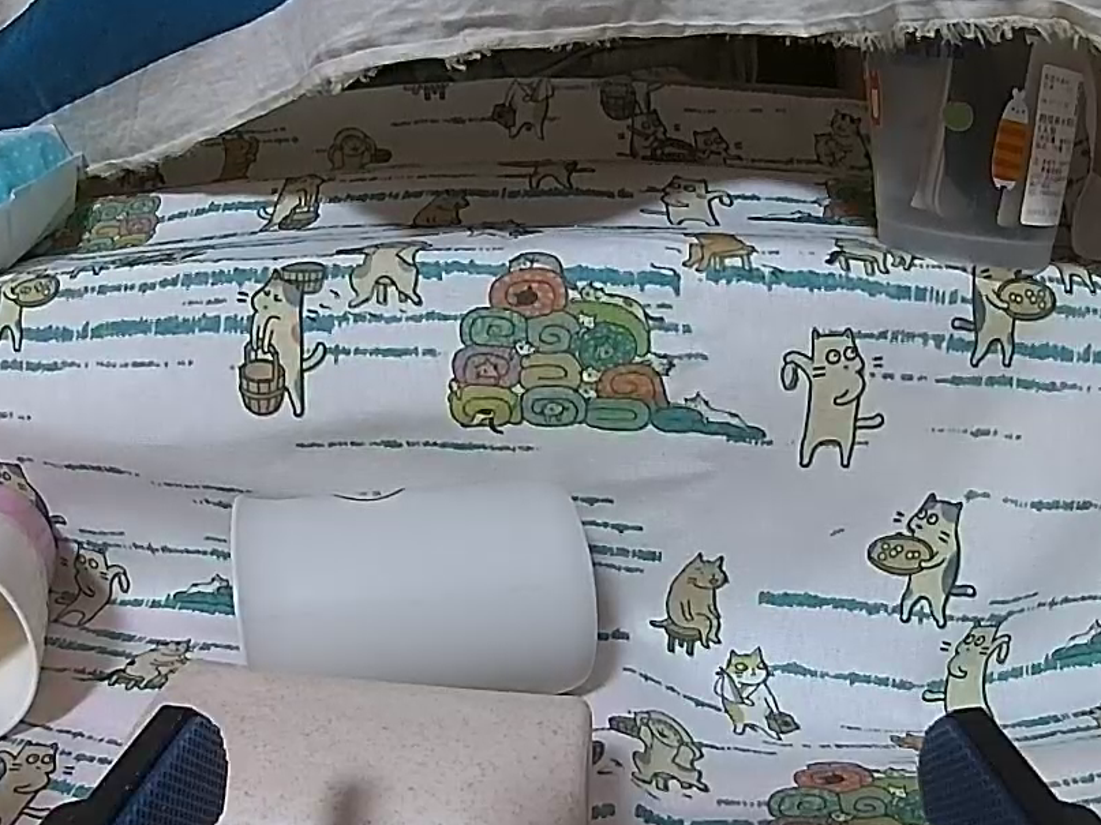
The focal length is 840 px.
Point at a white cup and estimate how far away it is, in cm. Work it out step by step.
Position in the image: (472, 587)
Opposite edges: (233, 588), (595, 588)
Span in pixels = 595 - 233 = 362 px
True span: about 11.0 cm
Distance from the camera = focal length * true span / span in pixels = 840 * 11.0 / 362 = 25.5 cm
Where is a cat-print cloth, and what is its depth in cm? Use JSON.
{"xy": [873, 488], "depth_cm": 30.5}
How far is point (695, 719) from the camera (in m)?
0.29
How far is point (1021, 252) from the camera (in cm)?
27.1
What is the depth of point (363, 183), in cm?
37.8
